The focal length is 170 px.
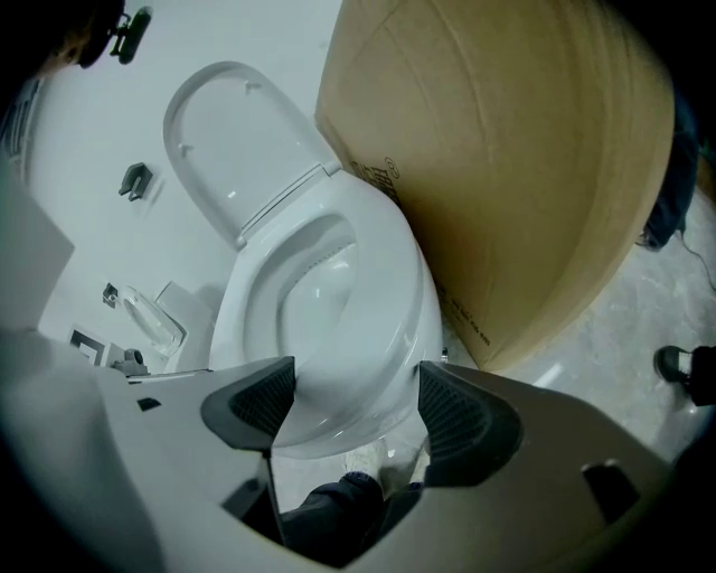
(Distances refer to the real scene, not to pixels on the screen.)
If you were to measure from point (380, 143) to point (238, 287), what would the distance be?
34.8 centimetres

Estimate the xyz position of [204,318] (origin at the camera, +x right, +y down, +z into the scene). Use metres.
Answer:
(-0.836, 0.205, 0.737)

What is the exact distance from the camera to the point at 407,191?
8.35 inches

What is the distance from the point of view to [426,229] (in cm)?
23.3

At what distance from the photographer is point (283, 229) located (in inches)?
14.28

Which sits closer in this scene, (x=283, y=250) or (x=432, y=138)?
(x=432, y=138)

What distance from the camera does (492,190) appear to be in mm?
86

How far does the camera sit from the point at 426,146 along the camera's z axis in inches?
4.61

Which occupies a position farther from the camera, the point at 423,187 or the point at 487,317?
the point at 487,317

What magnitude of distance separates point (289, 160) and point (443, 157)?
0.438m

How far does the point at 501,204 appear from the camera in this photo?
0.282 ft

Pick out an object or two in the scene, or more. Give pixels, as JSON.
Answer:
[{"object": "seat", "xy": [385, 292]}]

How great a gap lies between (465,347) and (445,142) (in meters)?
0.411

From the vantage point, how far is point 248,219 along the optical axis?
43.9 centimetres

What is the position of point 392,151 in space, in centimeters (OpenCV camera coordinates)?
(4.6, -16.1, 17.7)

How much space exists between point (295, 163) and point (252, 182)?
13.5cm

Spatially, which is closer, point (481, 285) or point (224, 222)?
point (481, 285)

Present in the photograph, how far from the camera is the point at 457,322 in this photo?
1.089 feet
